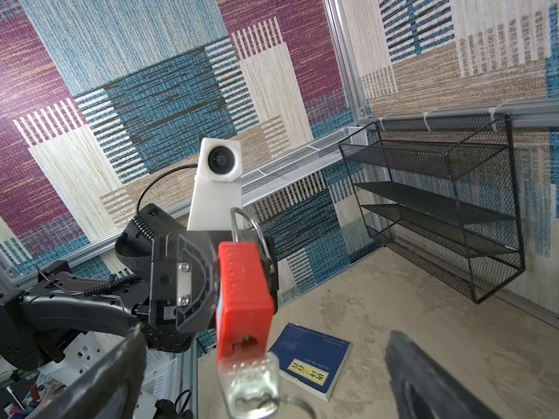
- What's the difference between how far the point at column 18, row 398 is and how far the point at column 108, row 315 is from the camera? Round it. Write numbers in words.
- thirty-four centimetres
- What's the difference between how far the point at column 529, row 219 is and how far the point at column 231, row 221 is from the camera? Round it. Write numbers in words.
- twenty-nine centimetres
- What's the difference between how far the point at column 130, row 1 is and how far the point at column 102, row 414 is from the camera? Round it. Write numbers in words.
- forty-seven centimetres
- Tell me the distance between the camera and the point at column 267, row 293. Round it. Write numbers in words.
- eleven centimetres
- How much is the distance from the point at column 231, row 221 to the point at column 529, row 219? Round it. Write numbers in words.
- fifty-nine centimetres
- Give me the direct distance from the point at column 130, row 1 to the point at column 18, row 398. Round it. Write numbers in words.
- ninety-nine centimetres
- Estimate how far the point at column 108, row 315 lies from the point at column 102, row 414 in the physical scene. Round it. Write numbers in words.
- twenty-eight centimetres
